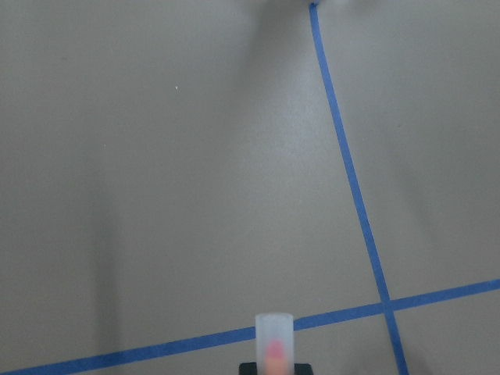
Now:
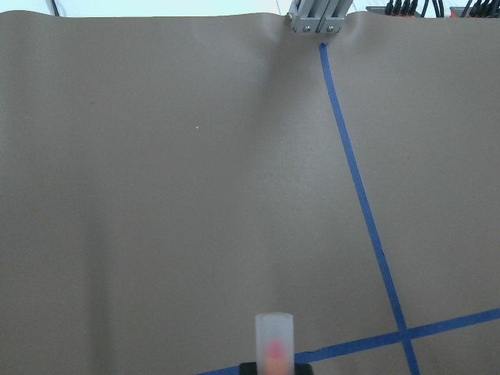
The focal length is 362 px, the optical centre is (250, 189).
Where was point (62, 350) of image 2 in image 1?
[25, 316]
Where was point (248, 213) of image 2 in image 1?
[228, 178]
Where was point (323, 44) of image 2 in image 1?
[314, 4]
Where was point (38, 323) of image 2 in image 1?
[0, 288]
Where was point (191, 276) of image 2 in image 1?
[165, 242]
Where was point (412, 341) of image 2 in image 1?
[394, 312]
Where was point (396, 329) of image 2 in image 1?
[379, 300]
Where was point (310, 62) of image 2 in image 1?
[299, 22]
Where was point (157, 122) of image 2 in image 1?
[133, 79]
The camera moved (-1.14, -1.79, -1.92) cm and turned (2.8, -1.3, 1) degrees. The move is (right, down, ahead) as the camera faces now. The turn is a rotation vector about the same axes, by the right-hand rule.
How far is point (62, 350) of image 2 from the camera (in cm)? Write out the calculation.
Match in image 1: (25, 316)
Lens distortion: small
Corrected for the turn = (25, 316) rotated by (-2.8, 1.3, -1) degrees = (35, 338)
Disparity in x = 35 − 62 = -27 px
Pixels from centre = 35 − 250 = -215 px
Depth = (focal length × move right − pixels from centre × move ahead) ÷ disparity = (362 × (-1.14) − (-215) × (-1.92)) ÷ (-27) = (-412.68 − 412.8) ÷ (-27) = -825.48 ÷ (-27) = 30.6 cm
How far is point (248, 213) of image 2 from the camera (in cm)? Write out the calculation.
Match in image 1: (228, 178)
Lens distortion: small
Corrected for the turn = (228, 178) rotated by (-2.8, 1.3, -1) degrees = (236, 196)
Disparity in y = 196 − 213 = -17 px
Pixels from centre = 196 − 189 = 7 px
Depth = (focal length × move down − pixels from centre × move ahead) ÷ disparity = (362 × (-1.79) − 7 × (-1.92)) ÷ (-17) = (-647.98 − (-13.44)) ÷ (-17) = -634.54 ÷ (-17) = 37.3 cm
